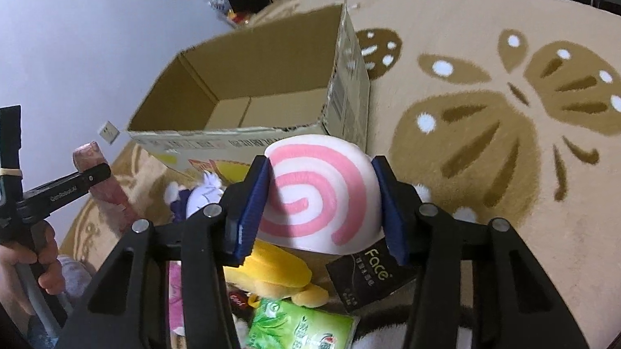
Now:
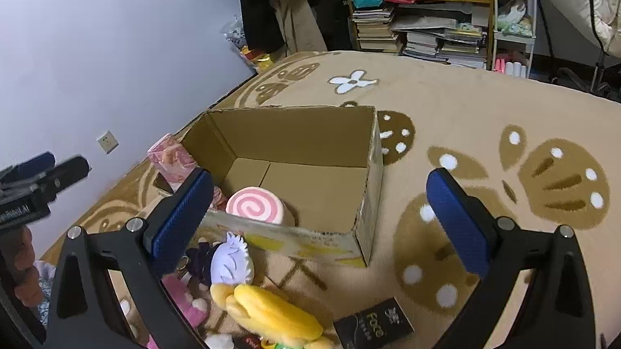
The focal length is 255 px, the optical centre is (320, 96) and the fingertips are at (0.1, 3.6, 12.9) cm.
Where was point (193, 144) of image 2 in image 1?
[171, 90]
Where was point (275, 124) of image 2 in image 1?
[247, 48]
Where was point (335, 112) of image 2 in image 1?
[302, 17]
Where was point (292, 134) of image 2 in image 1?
[264, 56]
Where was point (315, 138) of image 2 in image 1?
[288, 55]
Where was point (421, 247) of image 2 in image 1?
[424, 163]
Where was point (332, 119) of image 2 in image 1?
[301, 28]
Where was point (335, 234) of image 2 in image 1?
[299, 128]
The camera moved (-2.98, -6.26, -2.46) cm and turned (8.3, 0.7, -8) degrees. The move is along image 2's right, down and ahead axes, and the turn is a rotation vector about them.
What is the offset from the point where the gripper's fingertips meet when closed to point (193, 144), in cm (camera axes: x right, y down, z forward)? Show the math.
In image 1: (171, 90)
Lens distortion: too large to triangulate
Depth by eye ≈ 31.8 cm
Right of the camera ≈ -17.6 cm
Down from the camera ≈ 6.6 cm
Offset = (right, down, depth) - fingertips = (-17.6, 6.6, 31.8) - (0.1, 3.6, 12.9) = (-17.7, 3.0, 18.9) cm
Between the fingers? no
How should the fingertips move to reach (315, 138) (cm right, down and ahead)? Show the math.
In image 1: (288, 55)
Lens distortion: small
Without the rotation = (288, 55) rotated by (-8.3, -0.7, 8) degrees = (289, 88)
Shift in y = 88 - 138 = -50 px
Pixels from centre = 88 - 96 = -8 px
Depth = (focal length × move down - pixels from centre × move ahead) / shift = (255 × (-6.26) - (-8) × (-2.46)) / (-50) = (-1596.3 - 19.68) / (-50) = -1615.98 / (-50) = 32.3 cm
Right of the camera = (x - centre x) × depth / focal length = (315 - 320) × 32.3 / 255 = -0.6 cm
Down from the camera = (y - centre y) × depth / focal length = (138 - 96) × 32.3 / 255 = 5.3 cm
Offset = (right, down, depth) - fingertips = (-0.6, 5.3, 32.3) - (0.1, 3.6, 12.9) = (-0.7, 1.7, 19.4) cm
Between the fingers? no
